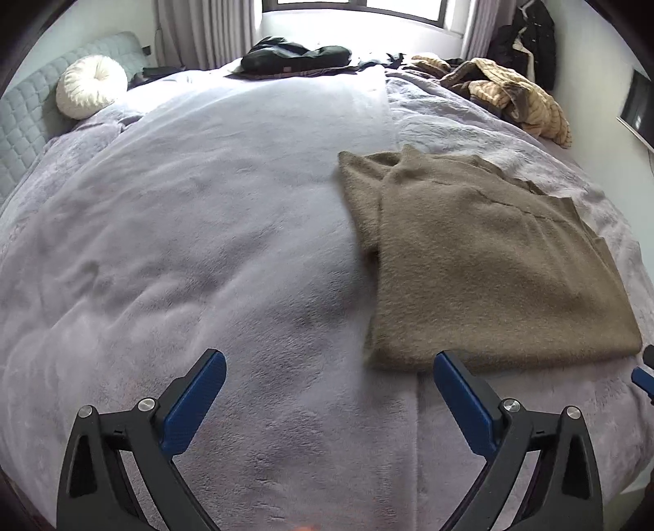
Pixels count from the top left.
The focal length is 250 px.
Prompt: is the folded brown sweater at (482, 262) closer than 24 cm to the camera
a. No
b. Yes
Response: b. Yes

Prompt: please estimate depth for the bed at (204, 229)
a. 30 cm
b. 20 cm
Response: b. 20 cm

Prompt: Going by depth from the camera, is the spot at pixel (387, 97) the nearer one relative to the spot at pixel (347, 392)?
a. No
b. Yes
Response: a. No

Prompt: Farther one, the spot at pixel (254, 142) or the spot at pixel (308, 210)?
a. the spot at pixel (308, 210)
b. the spot at pixel (254, 142)
Response: b. the spot at pixel (254, 142)

Prompt: Is the spot at pixel (205, 384) or the spot at pixel (334, 468) the nearer one?
a. the spot at pixel (205, 384)
b. the spot at pixel (334, 468)
Response: a. the spot at pixel (205, 384)

